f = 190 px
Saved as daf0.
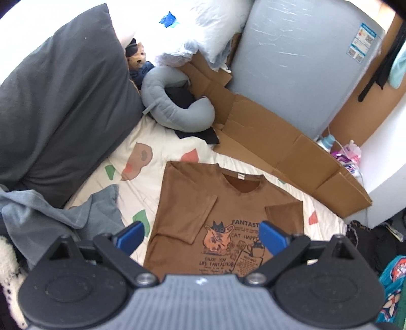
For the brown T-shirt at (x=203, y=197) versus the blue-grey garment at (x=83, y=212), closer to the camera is the blue-grey garment.
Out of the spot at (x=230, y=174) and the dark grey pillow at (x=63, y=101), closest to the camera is the dark grey pillow at (x=63, y=101).
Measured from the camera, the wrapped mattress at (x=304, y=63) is 44 cm away.
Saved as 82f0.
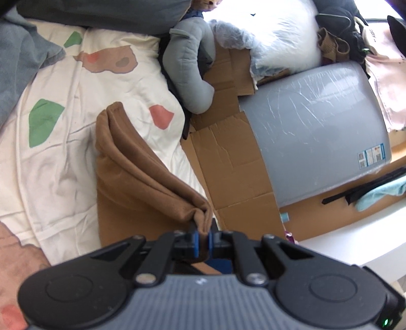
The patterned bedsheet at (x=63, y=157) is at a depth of 20 cm.
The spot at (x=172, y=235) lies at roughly 9 cm from the camera.
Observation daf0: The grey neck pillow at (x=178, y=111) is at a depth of 58 cm.
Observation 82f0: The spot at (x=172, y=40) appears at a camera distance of 36 cm.
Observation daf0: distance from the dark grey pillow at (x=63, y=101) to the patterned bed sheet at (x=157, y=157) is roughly 34 cm
